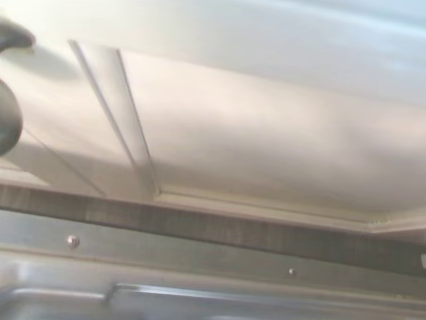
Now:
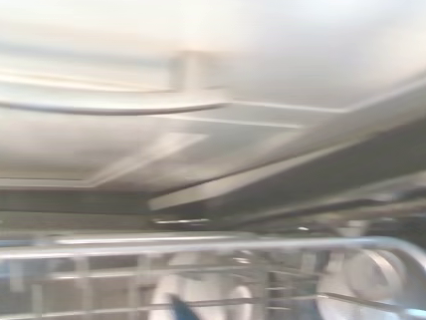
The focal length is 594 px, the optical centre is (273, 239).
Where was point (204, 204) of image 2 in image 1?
out of view
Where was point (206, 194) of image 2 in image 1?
out of view
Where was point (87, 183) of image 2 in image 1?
[373, 227]
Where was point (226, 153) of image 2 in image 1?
out of view
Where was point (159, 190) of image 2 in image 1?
out of view
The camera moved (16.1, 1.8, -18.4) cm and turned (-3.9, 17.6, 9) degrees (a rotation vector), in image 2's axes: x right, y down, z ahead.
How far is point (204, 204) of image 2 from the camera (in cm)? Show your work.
Same point in image 1: out of view, so can't triangulate
Depth by eye ≈ 76.8 cm
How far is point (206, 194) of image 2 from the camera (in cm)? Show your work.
Same point in image 1: out of view, so can't triangulate
Depth by eye ≈ 76.5 cm
